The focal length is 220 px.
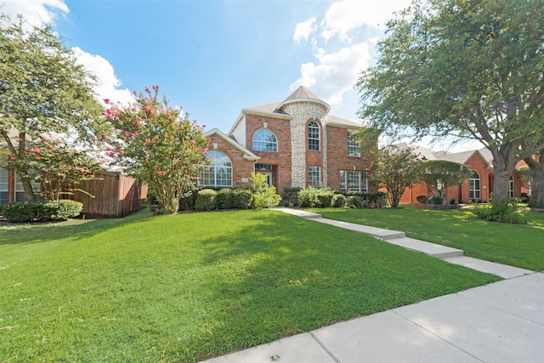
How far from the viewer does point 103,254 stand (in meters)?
4.30

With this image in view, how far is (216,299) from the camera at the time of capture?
2.62 metres

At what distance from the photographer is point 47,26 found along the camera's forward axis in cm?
1006

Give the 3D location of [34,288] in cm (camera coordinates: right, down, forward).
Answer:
(-322, 145, 301)

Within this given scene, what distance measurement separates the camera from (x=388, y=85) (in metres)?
11.2

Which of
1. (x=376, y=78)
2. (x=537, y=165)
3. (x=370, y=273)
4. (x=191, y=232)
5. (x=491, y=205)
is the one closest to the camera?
(x=370, y=273)

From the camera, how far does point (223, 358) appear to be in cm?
179

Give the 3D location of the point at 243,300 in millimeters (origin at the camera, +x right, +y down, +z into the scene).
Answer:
(-334, 1396, 2602)

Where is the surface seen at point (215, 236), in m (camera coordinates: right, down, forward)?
(-1.32, 1.29, 5.18)

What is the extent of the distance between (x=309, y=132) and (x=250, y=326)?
592 inches

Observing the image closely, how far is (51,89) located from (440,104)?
1729cm

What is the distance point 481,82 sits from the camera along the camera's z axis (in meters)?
9.12

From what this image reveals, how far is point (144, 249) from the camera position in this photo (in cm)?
446

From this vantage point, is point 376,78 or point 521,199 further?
point 521,199

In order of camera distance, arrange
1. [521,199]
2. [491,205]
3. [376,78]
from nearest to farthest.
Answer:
[491,205] < [376,78] < [521,199]

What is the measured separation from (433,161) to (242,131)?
13333 mm

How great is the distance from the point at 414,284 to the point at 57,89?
14.3m

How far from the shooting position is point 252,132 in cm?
1467

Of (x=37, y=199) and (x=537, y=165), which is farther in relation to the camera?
(x=537, y=165)

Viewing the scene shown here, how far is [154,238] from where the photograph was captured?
5250 millimetres

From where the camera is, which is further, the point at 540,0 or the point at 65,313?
the point at 540,0

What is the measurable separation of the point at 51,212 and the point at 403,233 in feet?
44.3

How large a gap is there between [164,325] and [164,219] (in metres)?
6.09
